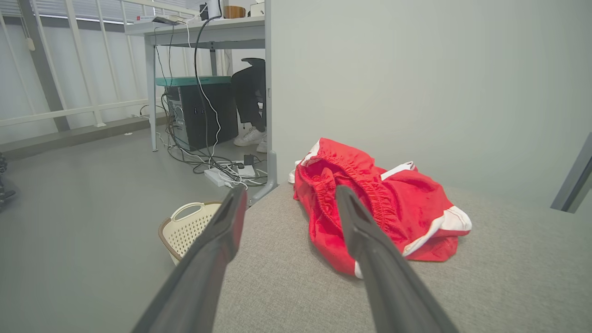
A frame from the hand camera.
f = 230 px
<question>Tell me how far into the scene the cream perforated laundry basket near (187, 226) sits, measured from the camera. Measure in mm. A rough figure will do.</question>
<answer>748 mm</answer>
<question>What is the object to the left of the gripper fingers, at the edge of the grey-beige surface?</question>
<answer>It is a cream basket with holes in its sides.</answer>
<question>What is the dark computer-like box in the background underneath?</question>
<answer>The white desk.</answer>
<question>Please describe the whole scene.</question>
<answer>A crumpled red garment with white trim lies on a grey-beige surface in front of a pale panel, with two dark gripper fingers at the bottom of the view. To the left is a cream basket with holes on a grey floor. Behind it are a white desk, a tangle of cables and part of a seated person.</answer>
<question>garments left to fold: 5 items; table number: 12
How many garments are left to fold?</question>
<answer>5 items</answer>
